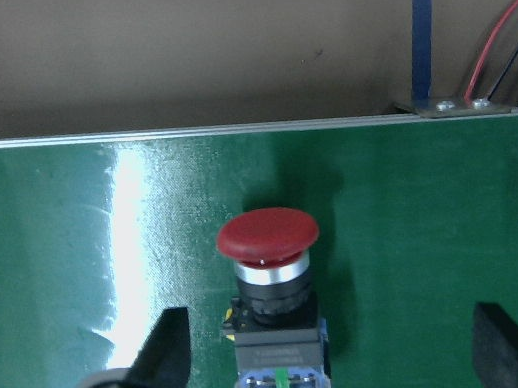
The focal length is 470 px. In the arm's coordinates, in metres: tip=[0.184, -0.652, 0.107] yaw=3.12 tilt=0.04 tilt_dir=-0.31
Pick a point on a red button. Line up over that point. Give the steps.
Red button: at (269, 237)
Going straight down, the gripper lands at: (324, 270)
Gap right in the picture ≈ -0.021 m
Gap up in the picture ≈ 0.024 m
Picture right, in the arm's axes = (cos(yaw), sin(yaw)) = (cos(3.12), sin(3.12)) = (-1.000, 0.022)
Picture up, in the arm's axes = (-sin(yaw), cos(yaw)) = (-0.022, -1.000)
Move = gap right * picture right + gap up * picture up = -0.021 * (-1.000, 0.022) + 0.024 * (-0.022, -1.000) = (0.020, -0.024) m
Goal = tip + move = (0.184, -0.652) + (0.020, -0.024) = (0.204, -0.676) m
Length of the move = sqrt(0.020^2 + (-0.024)^2) = 0.031 m
Already lined up (within 0.02 m)? 0.031 >= 0.02, so no
